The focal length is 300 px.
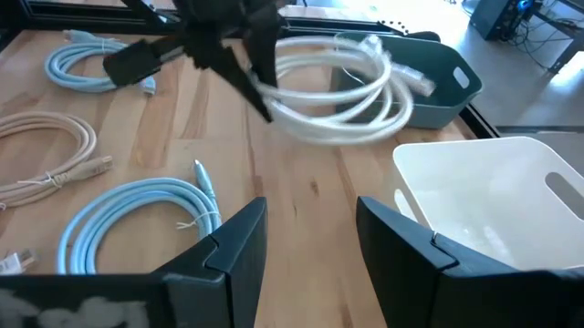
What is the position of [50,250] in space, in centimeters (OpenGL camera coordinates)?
(-21.9, -7.9, -26.8)

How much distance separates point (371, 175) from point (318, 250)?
13.1 centimetres

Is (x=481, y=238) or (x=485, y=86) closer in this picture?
(x=481, y=238)

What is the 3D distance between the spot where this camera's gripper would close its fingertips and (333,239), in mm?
213

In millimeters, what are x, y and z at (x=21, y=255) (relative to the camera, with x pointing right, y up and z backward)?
(-234, -80, -255)

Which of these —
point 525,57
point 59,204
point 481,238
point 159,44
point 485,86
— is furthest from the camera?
point 525,57

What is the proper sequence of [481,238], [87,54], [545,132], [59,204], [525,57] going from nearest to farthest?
[59,204], [481,238], [87,54], [545,132], [525,57]

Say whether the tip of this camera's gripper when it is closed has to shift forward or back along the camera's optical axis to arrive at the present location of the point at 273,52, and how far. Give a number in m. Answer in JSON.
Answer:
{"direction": "forward", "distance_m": 0.121}

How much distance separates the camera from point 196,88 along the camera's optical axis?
0.458 m

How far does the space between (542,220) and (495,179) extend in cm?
6.6

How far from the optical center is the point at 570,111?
2255mm

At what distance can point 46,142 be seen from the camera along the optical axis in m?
0.352

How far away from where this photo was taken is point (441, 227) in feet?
1.098

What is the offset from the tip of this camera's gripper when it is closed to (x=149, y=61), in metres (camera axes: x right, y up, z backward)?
(-0.109, 0.089, -0.096)

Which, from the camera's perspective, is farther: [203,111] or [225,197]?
[203,111]

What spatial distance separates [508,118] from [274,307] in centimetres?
245.0

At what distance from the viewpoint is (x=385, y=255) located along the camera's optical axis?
0.088 meters

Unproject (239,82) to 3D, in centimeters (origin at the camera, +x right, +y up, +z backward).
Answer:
(-3.9, 6.2, -22.9)

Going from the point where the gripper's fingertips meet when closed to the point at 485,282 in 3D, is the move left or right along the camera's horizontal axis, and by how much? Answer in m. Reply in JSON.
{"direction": "right", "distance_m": 0.024}

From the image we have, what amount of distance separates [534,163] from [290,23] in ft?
1.644

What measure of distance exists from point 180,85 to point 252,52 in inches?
10.71

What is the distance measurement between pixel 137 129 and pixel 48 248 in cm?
16.9

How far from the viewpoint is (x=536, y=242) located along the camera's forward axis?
12.55 inches

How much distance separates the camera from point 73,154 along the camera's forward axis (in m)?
0.345

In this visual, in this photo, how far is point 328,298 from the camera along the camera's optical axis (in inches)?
10.55

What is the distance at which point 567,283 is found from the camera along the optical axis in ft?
0.126

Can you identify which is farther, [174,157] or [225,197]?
[174,157]
